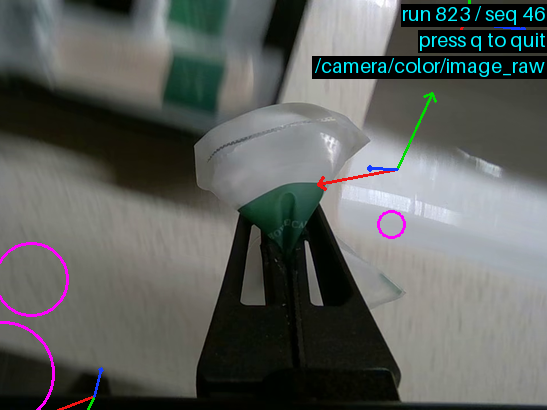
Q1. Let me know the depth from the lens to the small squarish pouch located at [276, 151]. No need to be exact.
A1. 11 cm.

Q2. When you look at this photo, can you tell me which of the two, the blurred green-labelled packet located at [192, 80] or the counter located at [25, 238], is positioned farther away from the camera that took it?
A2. The counter is further away.

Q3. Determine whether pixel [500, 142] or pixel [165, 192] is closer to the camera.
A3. Pixel [165, 192] is closer.

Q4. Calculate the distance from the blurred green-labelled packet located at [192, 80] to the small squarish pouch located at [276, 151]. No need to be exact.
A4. I get 8 cm.

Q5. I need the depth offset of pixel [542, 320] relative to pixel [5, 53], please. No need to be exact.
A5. Around 7 cm, I think.

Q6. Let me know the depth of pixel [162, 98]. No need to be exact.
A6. 17 cm from the camera.

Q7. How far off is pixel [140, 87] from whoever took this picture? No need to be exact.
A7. Roughly 17 cm.

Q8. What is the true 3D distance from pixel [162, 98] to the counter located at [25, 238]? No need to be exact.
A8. My estimate is 12 cm.

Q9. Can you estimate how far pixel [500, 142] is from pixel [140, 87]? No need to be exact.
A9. About 33 cm, straight-line.

